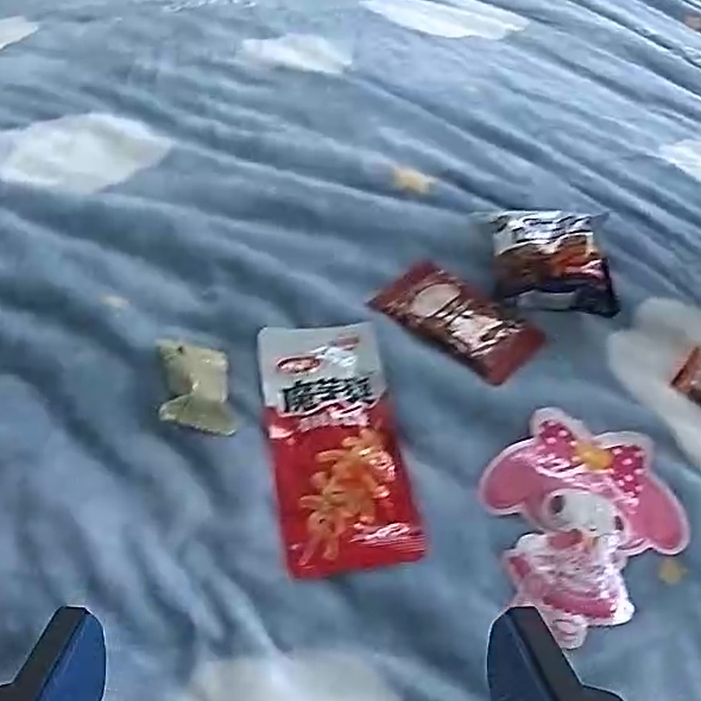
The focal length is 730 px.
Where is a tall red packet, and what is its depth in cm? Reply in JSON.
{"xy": [341, 450], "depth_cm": 34.7}
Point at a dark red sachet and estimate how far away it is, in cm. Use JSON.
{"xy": [456, 323], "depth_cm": 39.2}
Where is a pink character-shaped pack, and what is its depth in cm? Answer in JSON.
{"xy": [570, 517], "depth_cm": 31.9}
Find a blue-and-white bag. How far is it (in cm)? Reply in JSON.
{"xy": [550, 257], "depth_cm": 38.8}
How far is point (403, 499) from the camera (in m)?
0.334
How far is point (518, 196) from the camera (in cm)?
47.1
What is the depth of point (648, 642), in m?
0.287
